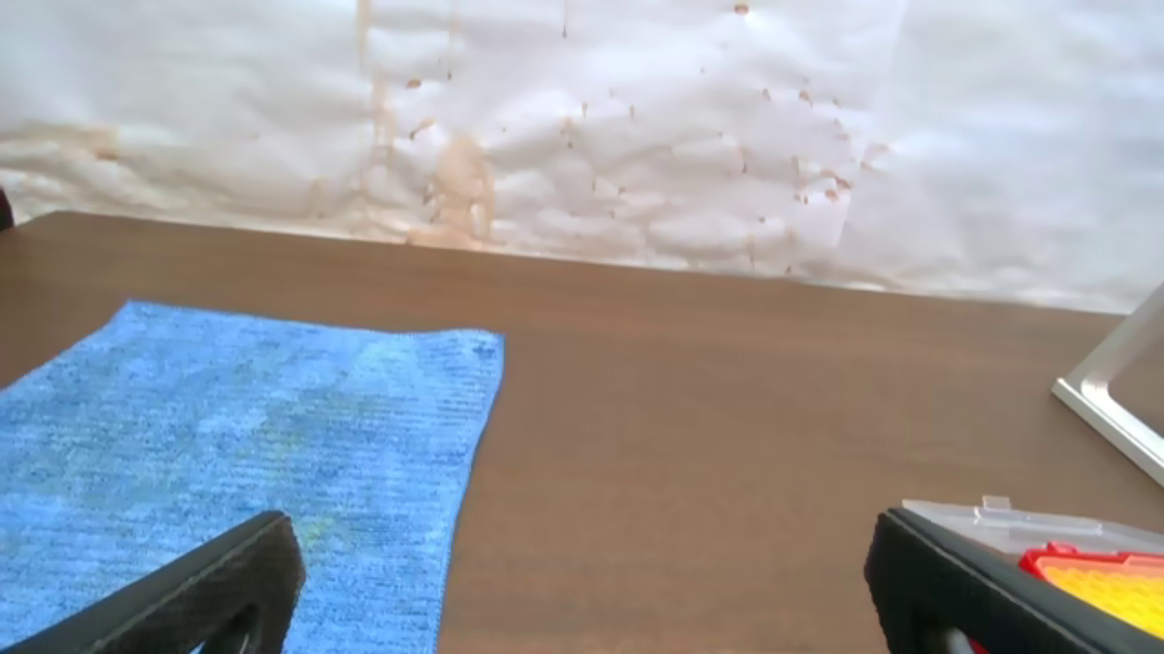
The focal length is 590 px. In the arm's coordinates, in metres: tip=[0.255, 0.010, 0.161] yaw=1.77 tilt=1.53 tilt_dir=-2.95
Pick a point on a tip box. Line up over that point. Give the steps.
Tip box: pixel (1064, 564)
Going straight down, the gripper lands: below the picture
Gap right in the picture ≈ 0.237 m
Gap up in the picture ≈ 0.132 m
Picture right, in the arm's axes = (cos(yaw), sin(yaw)) = (cos(1.77), sin(1.77)) = (-0.198, 0.980)
Picture up, in the arm's axes = (-sin(yaw), cos(yaw)) = (-0.980, -0.198)
Move = gap right × picture right + gap up × picture up = 0.237 × (-0.198, 0.980) + 0.132 × (-0.980, -0.198) = (-0.176, 0.206) m
Target = tip + move = (0.255, 0.010) + (-0.176, 0.206) = (0.079, 0.216) m
Length of the move = √((-0.176)² + 0.206²) = 0.271 m
Lined up to begin with (within 0.02 m)? 0.271 ≥ 0.02, so no
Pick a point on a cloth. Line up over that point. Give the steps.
Cloth: pixel (239, 475)
Going straight down, the gripper lands: below the picture
Gap right in the picture ≈ -0.173 m
Gap up in the picture ≈ 0.162 m
Picture right, in the arm's axes = (cos(yaw), sin(yaw)) = (cos(1.77), sin(1.77)) = (-0.198, 0.980)
Picture up, in the arm's axes = (-sin(yaw), cos(yaw)) = (-0.980, -0.198)
Move = gap right × picture right + gap up × picture up = -0.173 × (-0.198, 0.980) + 0.162 × (-0.980, -0.198) = (-0.125, -0.202) m
Target = tip + move = (0.255, 0.010) + (-0.125, -0.202) = (0.130, -0.192) m
Length of the move = √((-0.125)² + (-0.202)²) = 0.238 m
Lined up to begin with (within 0.02 m)? 0.238 ≥ 0.02, so no
